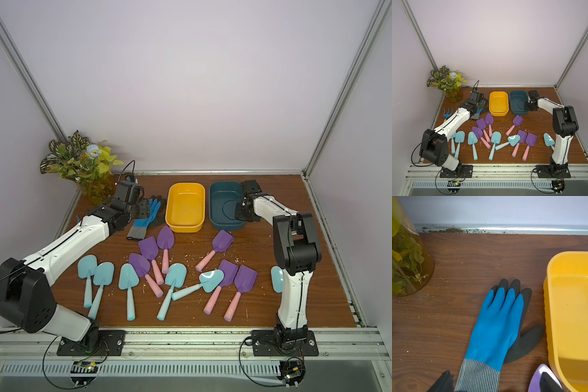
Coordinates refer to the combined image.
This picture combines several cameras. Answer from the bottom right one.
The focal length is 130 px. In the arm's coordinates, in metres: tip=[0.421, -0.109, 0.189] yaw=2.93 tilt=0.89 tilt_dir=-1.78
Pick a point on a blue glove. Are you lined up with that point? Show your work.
Blue glove: at (498, 323)
Spot straight below the gripper: (494, 365)
Error right in the picture ≈ 0.010 m
Error up in the picture ≈ 0.074 m
Picture right, in the arm's axes = (cos(yaw), sin(yaw)) = (cos(2.93), sin(2.93)) = (-0.978, 0.210)
Picture up, in the arm's axes = (-sin(yaw), cos(yaw)) = (-0.210, -0.978)
Move = error right * picture right + error up * picture up = 0.010 * (-0.978, 0.210) + 0.074 * (-0.210, -0.978) = (-0.025, -0.070) m
New position = tip + move = (0.421, -0.109) + (-0.025, -0.070) = (0.396, -0.179) m
Distance to move = sqrt((-0.025)^2 + (-0.070)^2) = 0.074 m
Lined up (within 0.02 m)? 0.074 >= 0.02, so no
